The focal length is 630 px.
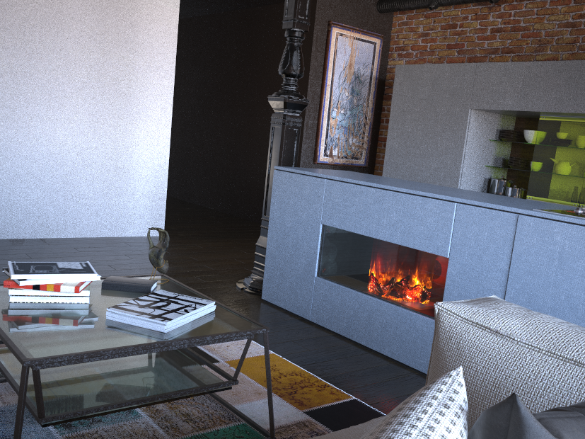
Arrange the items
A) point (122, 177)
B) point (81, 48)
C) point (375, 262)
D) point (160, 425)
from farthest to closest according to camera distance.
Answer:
point (122, 177) > point (81, 48) > point (375, 262) > point (160, 425)

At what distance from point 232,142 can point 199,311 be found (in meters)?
5.73

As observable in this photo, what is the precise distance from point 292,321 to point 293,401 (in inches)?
43.3

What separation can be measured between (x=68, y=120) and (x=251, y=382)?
3336mm

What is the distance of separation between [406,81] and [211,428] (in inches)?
179

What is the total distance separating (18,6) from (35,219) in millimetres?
1606

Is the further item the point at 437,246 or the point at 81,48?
the point at 81,48

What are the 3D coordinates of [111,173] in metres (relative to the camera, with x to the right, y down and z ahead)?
(-1.54, -0.39, 5.40)

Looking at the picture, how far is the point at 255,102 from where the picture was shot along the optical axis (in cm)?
726

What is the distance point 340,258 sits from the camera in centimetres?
335

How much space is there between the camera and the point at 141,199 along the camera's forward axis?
18.4 ft

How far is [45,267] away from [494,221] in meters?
1.74

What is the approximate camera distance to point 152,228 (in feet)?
8.05

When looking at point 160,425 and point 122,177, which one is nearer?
point 160,425

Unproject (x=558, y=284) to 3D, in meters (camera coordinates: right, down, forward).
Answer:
(1.01, 0.25, 2.36)

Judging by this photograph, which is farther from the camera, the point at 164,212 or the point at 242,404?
the point at 164,212

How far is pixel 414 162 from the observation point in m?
5.91

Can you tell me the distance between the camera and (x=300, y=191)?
11.8 feet

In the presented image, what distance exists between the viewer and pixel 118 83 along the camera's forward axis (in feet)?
17.4

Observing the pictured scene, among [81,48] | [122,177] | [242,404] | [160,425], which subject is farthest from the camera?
[122,177]

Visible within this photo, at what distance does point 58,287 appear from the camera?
2.05 m

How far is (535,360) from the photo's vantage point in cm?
137

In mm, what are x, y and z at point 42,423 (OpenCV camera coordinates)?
(-667, 544, 1675)
